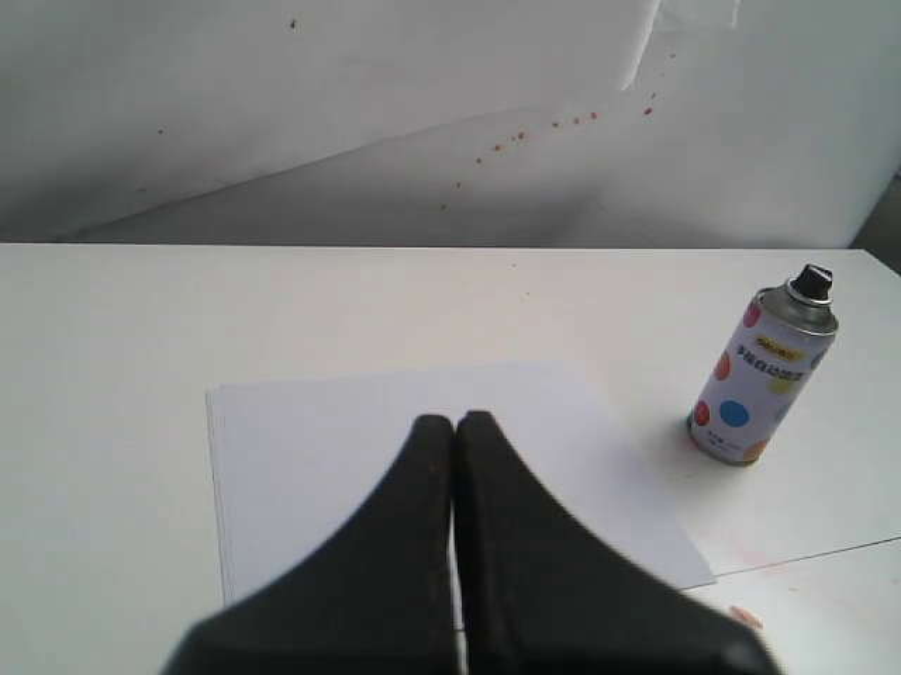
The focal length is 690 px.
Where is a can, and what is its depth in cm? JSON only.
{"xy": [783, 336], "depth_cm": 48.1}
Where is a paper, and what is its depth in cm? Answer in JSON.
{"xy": [301, 449], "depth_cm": 47.2}
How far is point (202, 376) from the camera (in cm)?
50.3
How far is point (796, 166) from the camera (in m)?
0.931
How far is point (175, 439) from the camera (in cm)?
45.5
